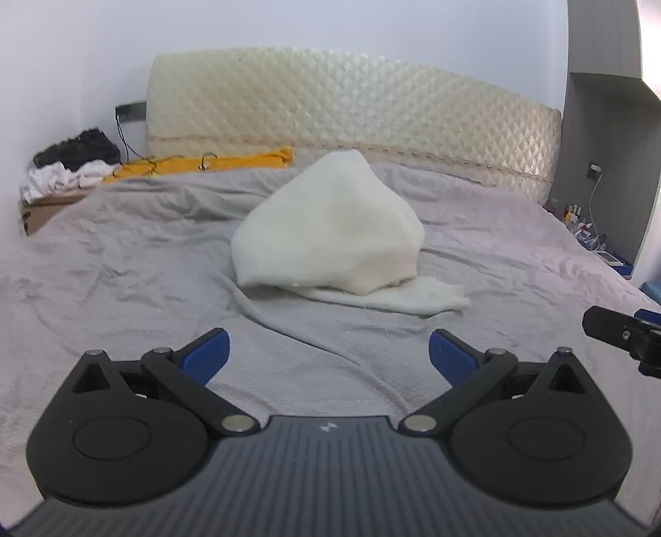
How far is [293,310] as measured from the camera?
451mm

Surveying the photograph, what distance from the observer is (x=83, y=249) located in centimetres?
49.5

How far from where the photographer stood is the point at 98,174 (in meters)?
0.874

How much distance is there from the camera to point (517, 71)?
3.583 feet

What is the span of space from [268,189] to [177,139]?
1.968 ft

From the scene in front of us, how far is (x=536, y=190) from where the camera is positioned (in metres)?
1.234

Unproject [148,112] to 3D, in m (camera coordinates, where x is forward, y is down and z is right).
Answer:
(1.033, -0.623, -0.784)

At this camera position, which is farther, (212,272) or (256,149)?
(256,149)

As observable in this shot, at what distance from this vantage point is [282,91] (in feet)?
3.404

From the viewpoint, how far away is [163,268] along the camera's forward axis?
50.1 centimetres

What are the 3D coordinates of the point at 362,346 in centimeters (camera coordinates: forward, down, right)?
(38.9, 11.2, 3.8)

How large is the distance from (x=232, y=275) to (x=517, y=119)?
132.3 cm

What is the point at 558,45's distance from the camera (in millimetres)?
1014

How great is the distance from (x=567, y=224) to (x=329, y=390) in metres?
1.530

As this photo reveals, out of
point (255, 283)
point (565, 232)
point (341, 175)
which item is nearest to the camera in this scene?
point (255, 283)

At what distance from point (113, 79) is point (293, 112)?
36.81 inches

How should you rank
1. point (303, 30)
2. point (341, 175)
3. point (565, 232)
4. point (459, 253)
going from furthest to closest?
point (303, 30) → point (565, 232) → point (459, 253) → point (341, 175)

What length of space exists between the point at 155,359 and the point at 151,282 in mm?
450

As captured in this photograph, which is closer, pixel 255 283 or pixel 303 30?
pixel 255 283

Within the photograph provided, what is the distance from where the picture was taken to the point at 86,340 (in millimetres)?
311

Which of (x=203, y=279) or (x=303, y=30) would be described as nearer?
(x=203, y=279)

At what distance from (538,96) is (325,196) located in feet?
4.578

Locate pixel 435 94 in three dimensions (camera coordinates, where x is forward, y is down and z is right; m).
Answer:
(1.066, -0.661, 0.407)
